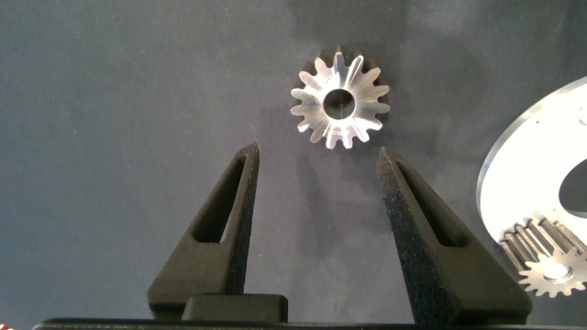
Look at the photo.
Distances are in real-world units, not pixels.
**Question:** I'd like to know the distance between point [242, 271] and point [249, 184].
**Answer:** I'd say 29 millimeters.

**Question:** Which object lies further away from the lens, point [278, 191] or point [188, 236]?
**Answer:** I'd go with point [278, 191].

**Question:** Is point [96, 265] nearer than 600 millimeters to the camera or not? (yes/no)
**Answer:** Yes.

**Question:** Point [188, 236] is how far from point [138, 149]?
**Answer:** 163 millimeters

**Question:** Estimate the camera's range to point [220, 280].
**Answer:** I'd estimate 67 millimeters.

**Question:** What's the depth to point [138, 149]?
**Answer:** Maybe 213 millimeters.

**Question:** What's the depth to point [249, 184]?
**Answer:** 102 millimeters or so.

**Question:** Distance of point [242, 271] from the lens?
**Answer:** I'd estimate 86 millimeters.

